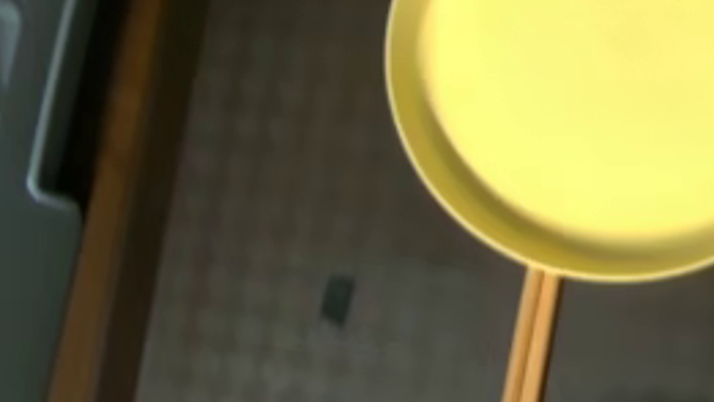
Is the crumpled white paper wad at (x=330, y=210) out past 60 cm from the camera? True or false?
Crumpled white paper wad not found
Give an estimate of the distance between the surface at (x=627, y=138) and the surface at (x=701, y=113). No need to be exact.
About 3 cm
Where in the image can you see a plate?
(x=625, y=36)
